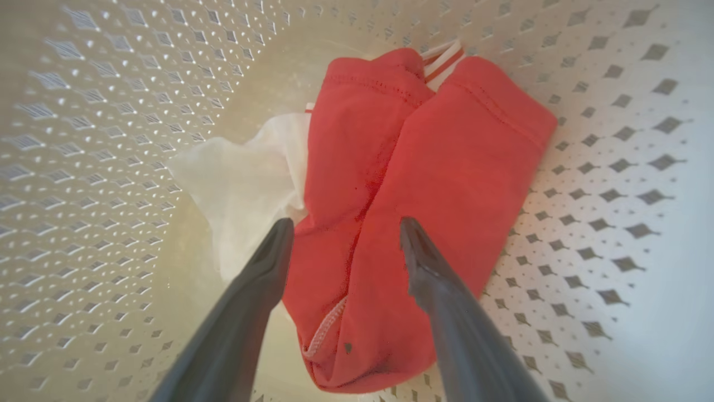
Range to the surface at x=122, y=131? Tell me briefly.
Estimated at 12.9 centimeters.
How far is the surface at x=571, y=334 from where the picture was taken? Tell me briefly.
Looks like 9.7 centimeters.
Need the closer of the surface at x=177, y=252 and the surface at x=559, y=234 to the camera. Tell me briefly.
Going with the surface at x=559, y=234.
Determine whether the surface at x=109, y=67 is positioned at a distance of less than 5 centimeters from the camera. (Y/N)
N
How far would I have to move to get from the surface at x=571, y=334 to the surface at x=177, y=252 in a straight line? Tell me briefly.
Just about 22.6 centimeters.
Would you say the surface at x=613, y=378 lies more than 5 centimeters from where the camera is? (Y/N)
Y
How far from the camera would you say the surface at x=61, y=19 is? Tell me briefly.
Approximately 8.7 centimeters.
distance the surface at x=613, y=378 and the surface at x=109, y=67
Tell me briefly.
I'd say 21.6 centimeters.
